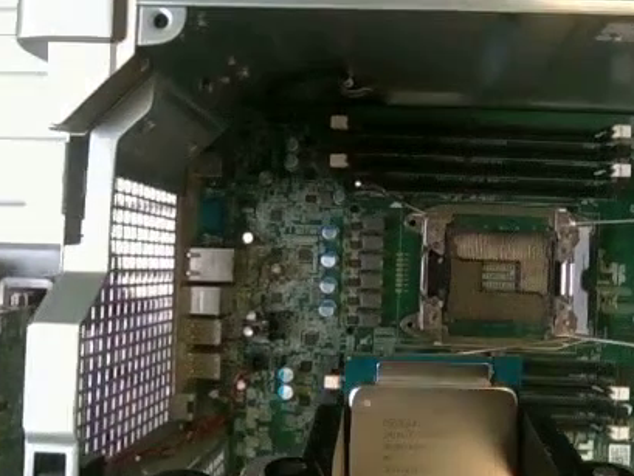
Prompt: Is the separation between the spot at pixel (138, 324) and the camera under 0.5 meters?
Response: Yes

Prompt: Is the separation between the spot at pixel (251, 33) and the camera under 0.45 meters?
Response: Yes

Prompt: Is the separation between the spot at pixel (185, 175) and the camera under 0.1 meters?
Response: No

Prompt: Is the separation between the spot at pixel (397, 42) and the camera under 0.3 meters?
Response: Yes

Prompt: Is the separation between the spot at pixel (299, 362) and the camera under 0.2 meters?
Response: No

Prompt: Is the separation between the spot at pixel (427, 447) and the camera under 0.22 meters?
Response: Yes

